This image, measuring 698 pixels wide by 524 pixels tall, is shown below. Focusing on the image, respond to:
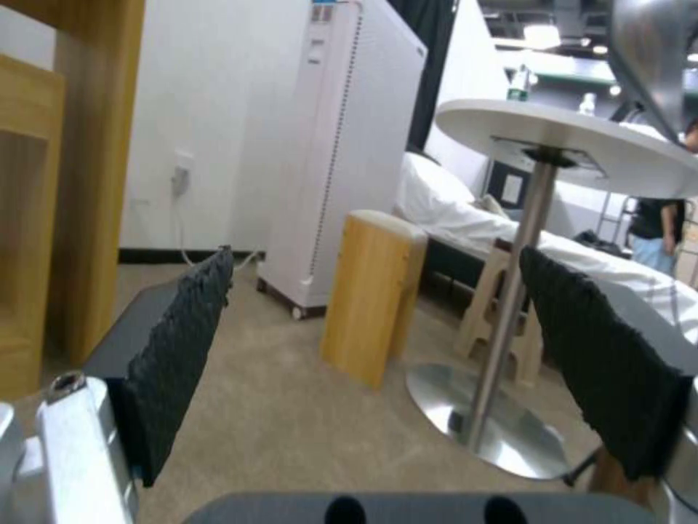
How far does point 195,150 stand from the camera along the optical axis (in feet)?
5.135

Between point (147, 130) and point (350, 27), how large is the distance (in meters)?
0.847

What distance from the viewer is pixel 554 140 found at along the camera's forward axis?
963mm

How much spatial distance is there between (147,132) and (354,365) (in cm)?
105.7

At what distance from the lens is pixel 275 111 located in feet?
6.098

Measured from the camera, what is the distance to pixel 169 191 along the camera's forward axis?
151.4 centimetres

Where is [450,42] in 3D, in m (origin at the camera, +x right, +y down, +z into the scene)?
(0.961, -1.563, 3.362)

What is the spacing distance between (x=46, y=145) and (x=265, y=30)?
49.95 inches

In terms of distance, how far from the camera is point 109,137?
2.298ft

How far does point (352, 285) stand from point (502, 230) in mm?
1355

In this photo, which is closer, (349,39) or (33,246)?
(33,246)

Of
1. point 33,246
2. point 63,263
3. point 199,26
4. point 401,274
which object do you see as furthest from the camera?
point 199,26

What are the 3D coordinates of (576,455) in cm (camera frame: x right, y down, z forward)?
(79.1, 50.8, 121.8)

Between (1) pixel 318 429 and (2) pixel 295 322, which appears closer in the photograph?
(1) pixel 318 429

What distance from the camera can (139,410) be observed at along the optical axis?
0.070m

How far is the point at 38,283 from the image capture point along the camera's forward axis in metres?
0.689

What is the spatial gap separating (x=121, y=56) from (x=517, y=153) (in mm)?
1147

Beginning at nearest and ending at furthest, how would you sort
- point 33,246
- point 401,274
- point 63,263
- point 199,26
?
point 33,246, point 63,263, point 401,274, point 199,26

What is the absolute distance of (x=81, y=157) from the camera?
0.777 m

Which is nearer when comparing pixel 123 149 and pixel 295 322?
pixel 123 149

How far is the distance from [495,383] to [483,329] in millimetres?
543

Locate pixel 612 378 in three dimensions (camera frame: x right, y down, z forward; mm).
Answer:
(65, 22, 86)

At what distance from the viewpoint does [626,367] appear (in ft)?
0.271
